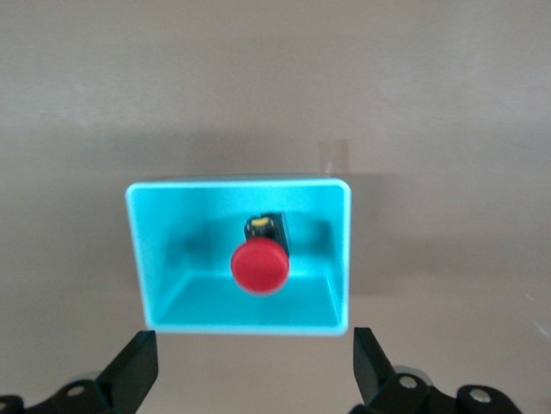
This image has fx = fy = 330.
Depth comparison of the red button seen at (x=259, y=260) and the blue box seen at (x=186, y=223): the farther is the blue box.
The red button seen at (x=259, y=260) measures 4 cm across.
